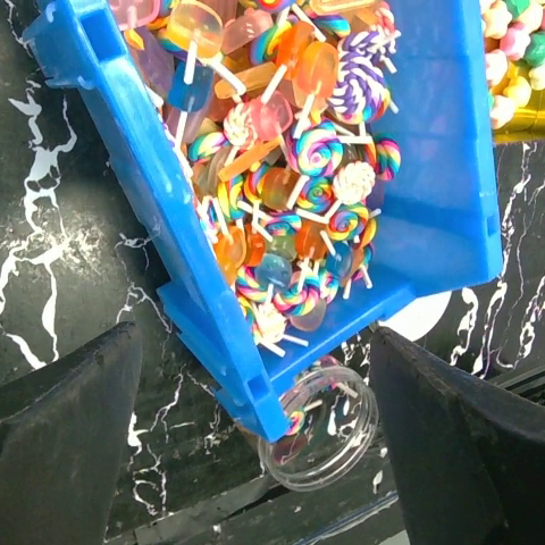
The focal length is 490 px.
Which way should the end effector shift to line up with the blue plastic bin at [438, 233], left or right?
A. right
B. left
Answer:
A
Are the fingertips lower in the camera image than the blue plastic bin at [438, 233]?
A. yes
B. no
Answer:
A
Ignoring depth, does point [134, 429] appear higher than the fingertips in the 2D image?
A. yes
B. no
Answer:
B
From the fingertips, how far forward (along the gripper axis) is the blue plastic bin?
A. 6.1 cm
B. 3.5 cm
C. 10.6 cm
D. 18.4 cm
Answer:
C
